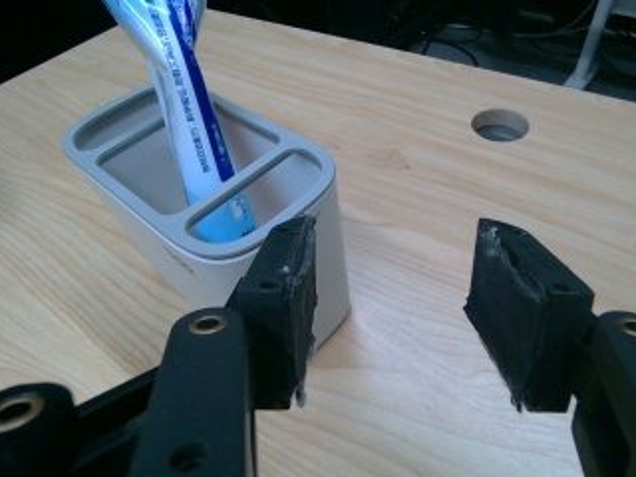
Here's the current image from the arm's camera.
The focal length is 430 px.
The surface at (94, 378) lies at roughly 0.270 m from the camera.
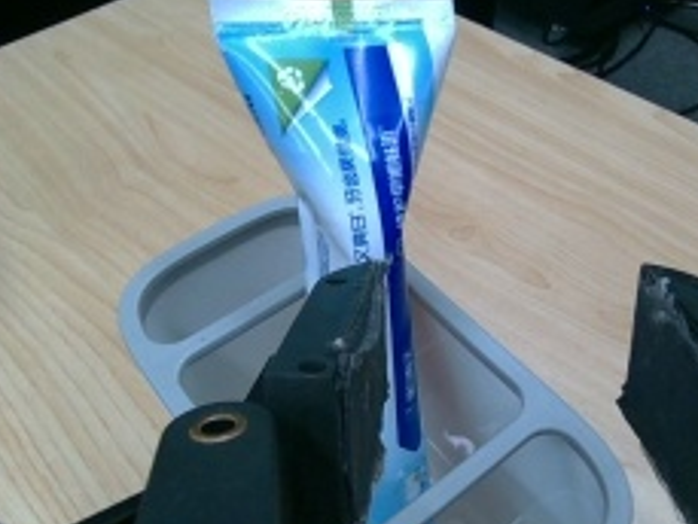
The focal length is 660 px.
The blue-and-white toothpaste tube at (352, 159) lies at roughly 0.153 m from the camera.
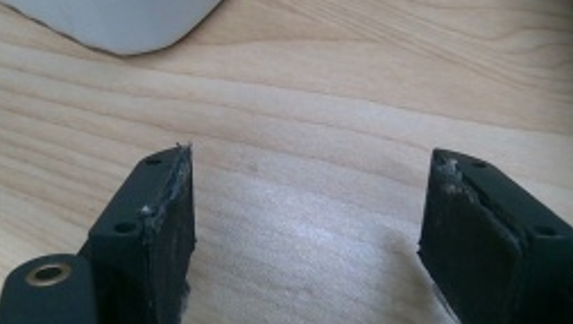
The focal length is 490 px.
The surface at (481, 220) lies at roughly 0.079 m from the camera.
